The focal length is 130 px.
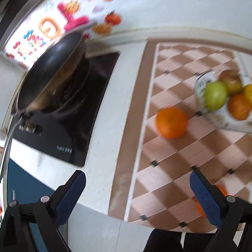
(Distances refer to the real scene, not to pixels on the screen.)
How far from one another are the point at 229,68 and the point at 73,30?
0.584 m

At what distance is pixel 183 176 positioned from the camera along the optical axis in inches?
9.04

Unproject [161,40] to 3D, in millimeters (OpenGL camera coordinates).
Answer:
(118, 308, -388)

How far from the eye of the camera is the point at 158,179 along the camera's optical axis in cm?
24.5

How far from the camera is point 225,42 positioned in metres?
0.296

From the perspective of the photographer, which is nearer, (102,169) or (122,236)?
(102,169)

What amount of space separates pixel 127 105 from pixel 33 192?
102.3 centimetres

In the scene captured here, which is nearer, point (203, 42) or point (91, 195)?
point (91, 195)

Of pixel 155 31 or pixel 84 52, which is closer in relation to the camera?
pixel 84 52

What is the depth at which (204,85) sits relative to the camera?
0.863 feet

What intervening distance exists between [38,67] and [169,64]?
479 mm

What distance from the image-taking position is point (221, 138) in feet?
0.736

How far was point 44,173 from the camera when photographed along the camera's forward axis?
0.362 m

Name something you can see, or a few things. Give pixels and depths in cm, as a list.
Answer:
- black cooktop (76, 120): 37.3 cm
- dark frying pan (50, 73): 41.9 cm

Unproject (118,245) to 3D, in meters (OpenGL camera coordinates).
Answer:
(-0.101, -1.084, -0.835)

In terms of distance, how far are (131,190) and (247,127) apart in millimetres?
294

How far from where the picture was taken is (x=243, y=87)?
0.194m

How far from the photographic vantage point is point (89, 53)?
1.658 feet
